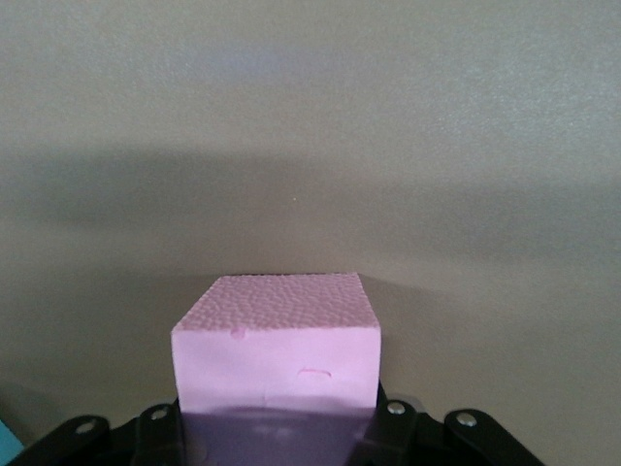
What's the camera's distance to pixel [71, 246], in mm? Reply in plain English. Pixel [71, 246] lies at roughly 169 millimetres from the camera.
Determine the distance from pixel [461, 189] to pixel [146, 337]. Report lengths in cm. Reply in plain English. As the crow flies, pixel [461, 189] to pixel [146, 337] is 15.7 centimetres.
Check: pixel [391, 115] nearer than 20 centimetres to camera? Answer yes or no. Yes
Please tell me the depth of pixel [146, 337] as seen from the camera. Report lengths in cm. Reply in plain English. The range from the camera to pixel [146, 337] is 17.7 centimetres.
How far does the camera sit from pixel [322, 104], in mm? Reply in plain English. From where the picture was taken, pixel [322, 104] is about 147 millimetres away.
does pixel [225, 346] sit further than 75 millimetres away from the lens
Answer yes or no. Yes
